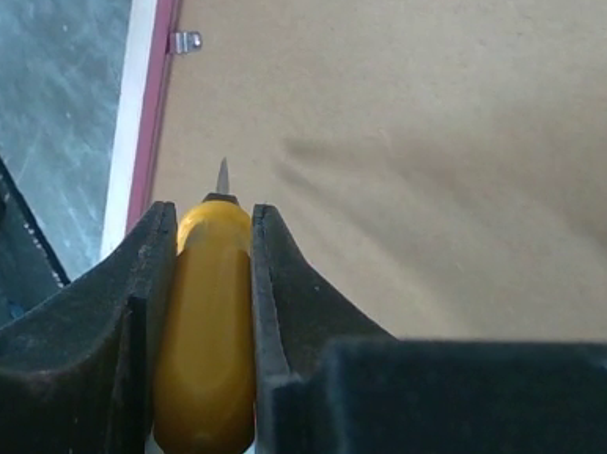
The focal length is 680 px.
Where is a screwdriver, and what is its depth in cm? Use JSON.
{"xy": [219, 310], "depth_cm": 8.7}
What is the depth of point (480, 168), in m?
0.188
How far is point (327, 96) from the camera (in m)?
0.221
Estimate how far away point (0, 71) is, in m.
0.401
